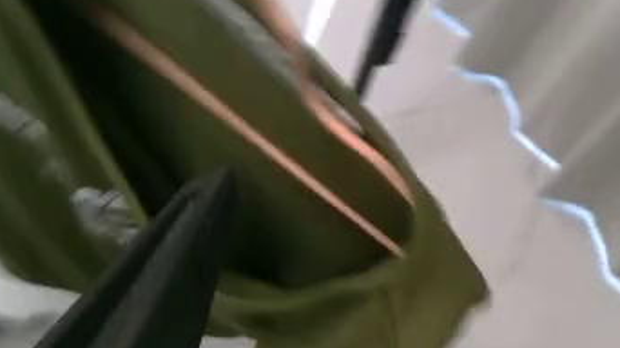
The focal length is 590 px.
- Looking at this photo, is pixel (617, 205) farther from the camera than pixel (423, 120)? Yes or no?
- No.
- How big is the depth gap between pixel (452, 93) and pixel (537, 241) (cm)?
- About 19 cm.
- What distance is there between pixel (537, 241) and pixel (452, 93) (cm)?
- About 43 cm.
- What's the z-distance of pixel (475, 144) from the camera (cm)?
- About 137 cm.
- From where this photo was taken, how far away is pixel (517, 260) (cm)?
- About 122 cm.
- Please determine how far apart pixel (475, 144) and pixel (617, 305) are. I need it in cm.
- About 49 cm.
- Is it more than 48 cm from the camera to pixel (617, 305)? Yes or no?
- Yes.
- Distance between pixel (517, 260) and pixel (617, 205) please
I need it in cm.
- About 26 cm.
